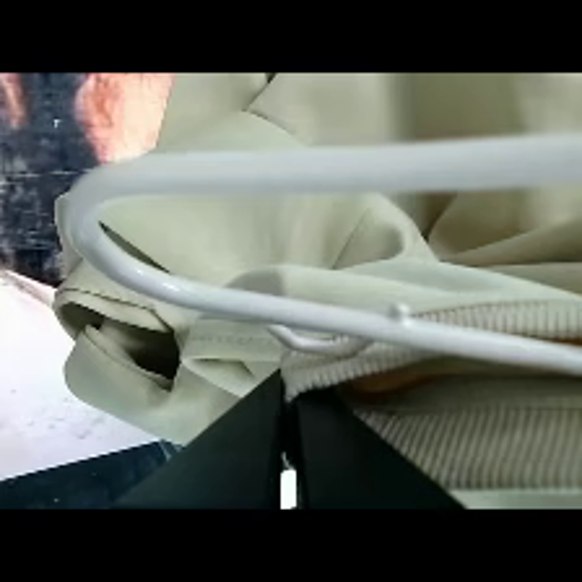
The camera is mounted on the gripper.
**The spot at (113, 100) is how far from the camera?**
27.0 centimeters.

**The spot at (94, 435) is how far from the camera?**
29.2 centimeters.

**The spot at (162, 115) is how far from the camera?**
28.0 centimeters.

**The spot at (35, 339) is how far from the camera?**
27.3 centimeters.

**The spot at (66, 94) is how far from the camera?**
26.2 centimeters.

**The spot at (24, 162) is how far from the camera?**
26.0 centimeters.

